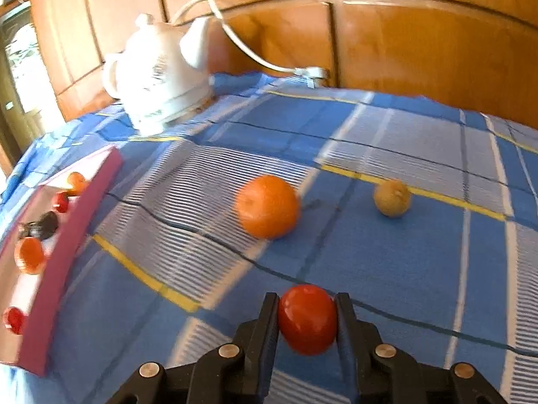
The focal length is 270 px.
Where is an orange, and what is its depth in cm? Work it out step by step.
Location: (268, 207)
Edges: (237, 218), (298, 196)
Span in pixels = √((298 - 237)² + (218 - 196)²) = 65 px
Real span ≈ 4.1 cm
Depth = focal length · real span / span in pixels = 270 · 4.1 / 65 = 17.0 cm
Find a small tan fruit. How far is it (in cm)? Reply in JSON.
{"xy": [392, 198], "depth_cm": 17.0}
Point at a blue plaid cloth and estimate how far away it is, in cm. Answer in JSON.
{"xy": [398, 274], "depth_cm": 15.0}
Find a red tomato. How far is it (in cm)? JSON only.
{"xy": [308, 324], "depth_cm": 10.2}
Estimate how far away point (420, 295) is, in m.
0.139
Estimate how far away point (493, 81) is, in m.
0.270
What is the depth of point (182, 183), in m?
0.226
